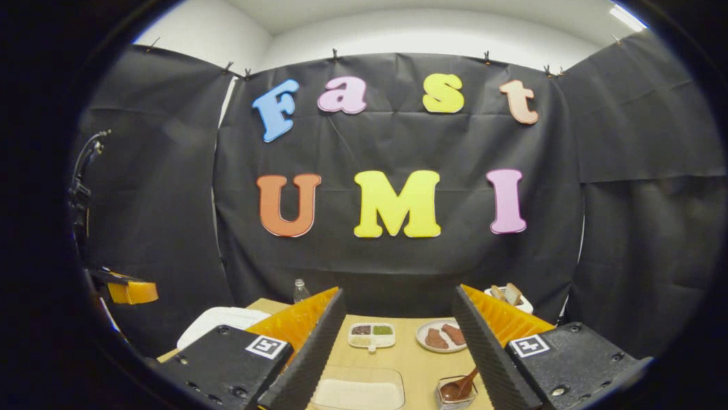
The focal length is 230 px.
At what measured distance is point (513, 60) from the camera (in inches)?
35.48

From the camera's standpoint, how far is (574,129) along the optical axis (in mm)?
748

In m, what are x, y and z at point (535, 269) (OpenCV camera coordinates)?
(0.794, 0.352, 0.779)

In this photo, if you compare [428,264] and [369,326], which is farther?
[428,264]

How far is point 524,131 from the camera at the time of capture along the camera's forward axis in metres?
0.846

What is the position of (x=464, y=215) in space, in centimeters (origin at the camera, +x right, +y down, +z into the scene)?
(42.4, 4.9, 87.7)

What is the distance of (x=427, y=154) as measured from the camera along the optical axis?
93.6cm

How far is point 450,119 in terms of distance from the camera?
3.028 ft

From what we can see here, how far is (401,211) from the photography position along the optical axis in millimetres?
932

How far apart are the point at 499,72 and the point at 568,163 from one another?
71.6cm

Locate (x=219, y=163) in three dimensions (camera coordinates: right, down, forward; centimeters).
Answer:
(-70.7, -21.8, 89.6)

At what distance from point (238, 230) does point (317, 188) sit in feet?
1.478

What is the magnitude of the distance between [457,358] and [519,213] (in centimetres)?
73.5

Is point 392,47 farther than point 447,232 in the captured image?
Yes

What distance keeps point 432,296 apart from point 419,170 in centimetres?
62.9

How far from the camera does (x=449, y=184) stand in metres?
0.909

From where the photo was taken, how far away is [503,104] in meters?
0.880

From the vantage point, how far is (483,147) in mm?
885

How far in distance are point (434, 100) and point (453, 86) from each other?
0.161m

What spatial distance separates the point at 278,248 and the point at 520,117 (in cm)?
141.5

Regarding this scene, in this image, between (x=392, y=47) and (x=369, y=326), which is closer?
(x=369, y=326)
